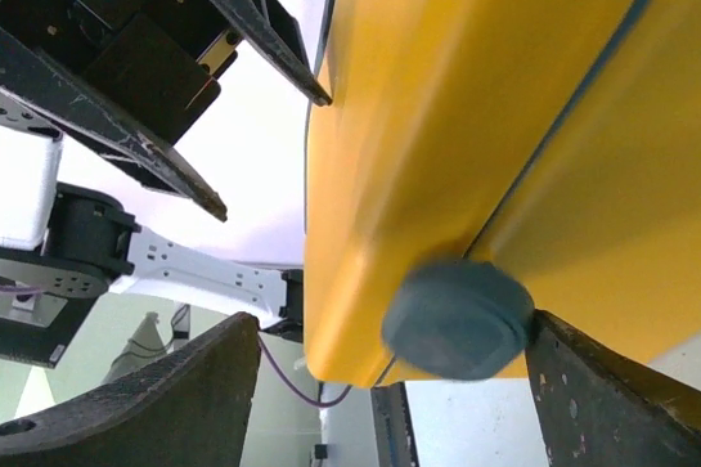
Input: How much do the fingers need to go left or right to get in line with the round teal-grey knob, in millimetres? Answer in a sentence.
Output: I'd say 16 mm right.
